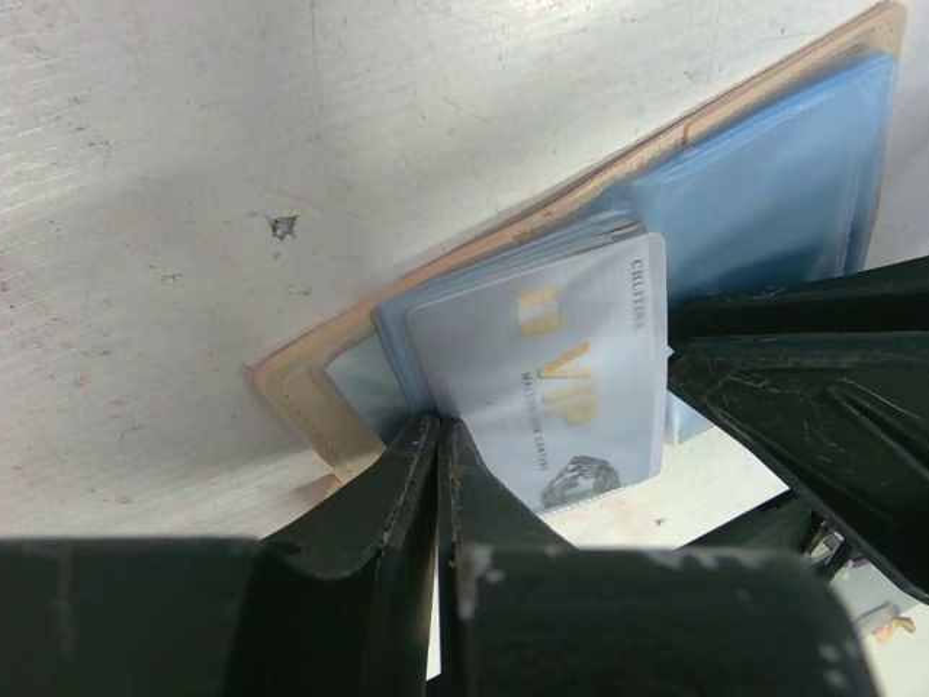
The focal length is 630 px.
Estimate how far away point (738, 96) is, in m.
0.13
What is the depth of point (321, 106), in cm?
9.7
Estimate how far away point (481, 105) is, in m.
0.11
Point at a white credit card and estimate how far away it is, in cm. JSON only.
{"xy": [542, 344], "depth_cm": 14.1}
